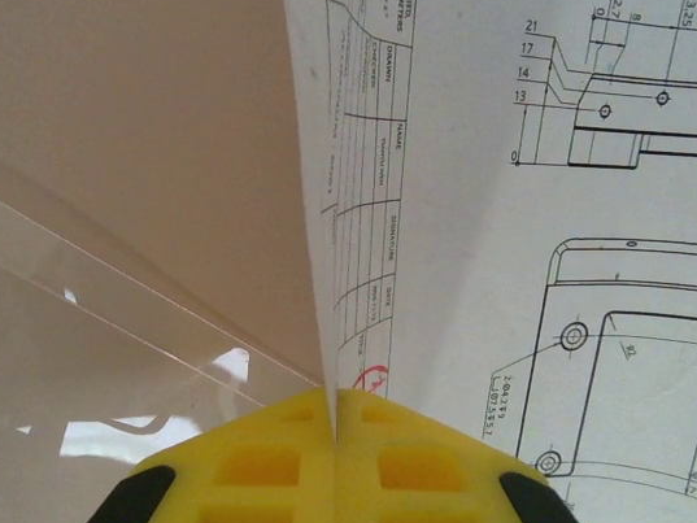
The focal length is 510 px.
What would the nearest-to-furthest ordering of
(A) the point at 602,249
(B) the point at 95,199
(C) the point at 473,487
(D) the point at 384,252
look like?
(C) the point at 473,487, (B) the point at 95,199, (D) the point at 384,252, (A) the point at 602,249

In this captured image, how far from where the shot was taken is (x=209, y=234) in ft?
0.32

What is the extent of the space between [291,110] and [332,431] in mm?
59

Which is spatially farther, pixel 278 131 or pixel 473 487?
pixel 278 131

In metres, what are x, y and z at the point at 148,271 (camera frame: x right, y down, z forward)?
(-0.039, 0.002, 0.097)

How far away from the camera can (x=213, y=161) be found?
0.10 m

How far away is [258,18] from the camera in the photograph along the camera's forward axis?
3.58 inches

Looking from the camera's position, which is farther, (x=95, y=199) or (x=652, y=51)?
(x=652, y=51)

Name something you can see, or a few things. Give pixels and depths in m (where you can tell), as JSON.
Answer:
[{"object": "clear sleeve", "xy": [49, 339]}, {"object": "files", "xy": [543, 208], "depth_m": 0.126}]

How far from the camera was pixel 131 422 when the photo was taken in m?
0.10

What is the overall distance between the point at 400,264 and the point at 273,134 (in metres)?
0.04

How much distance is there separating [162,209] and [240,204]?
0.048 feet

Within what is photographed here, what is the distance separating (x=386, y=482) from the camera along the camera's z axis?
72 millimetres

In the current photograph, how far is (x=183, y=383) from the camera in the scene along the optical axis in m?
0.11

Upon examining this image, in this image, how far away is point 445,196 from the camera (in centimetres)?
11.6

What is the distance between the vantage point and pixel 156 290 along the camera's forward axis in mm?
98

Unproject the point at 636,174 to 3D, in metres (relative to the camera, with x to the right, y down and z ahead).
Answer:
(0.073, -0.022, 0.131)

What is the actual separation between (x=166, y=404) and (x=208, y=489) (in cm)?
5.0
